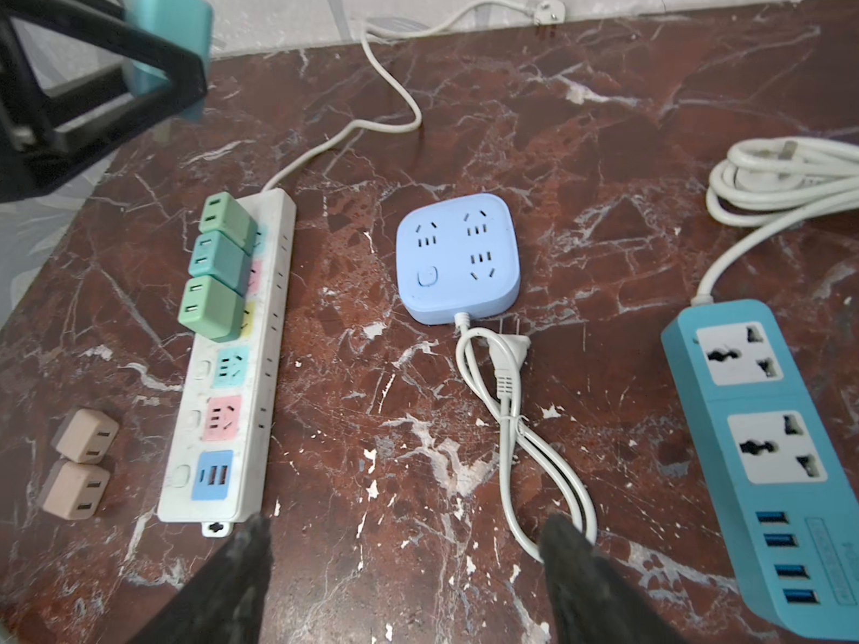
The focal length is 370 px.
**Is the list [the teal power strip near (814, 579), the white power strip near (221, 435)] already sorted by image x from smallest to largest, with x growing rightward?**
No.

**If the column index for the white power strip near (221, 435) were accidentally copied from the teal power strip near (814, 579), would it be too small or too large, with columns numbered left to right?**
Too large.

**If a gradient fades the image to black at its bottom edge, which of the white power strip near (221, 435) or the teal power strip near (814, 579) would be dimmed more?**
The teal power strip.

**With fake shallow focus locked on the nearest part of the scene, which of the white power strip near (221, 435) or the teal power strip near (814, 579) would look crisper?**
The teal power strip.

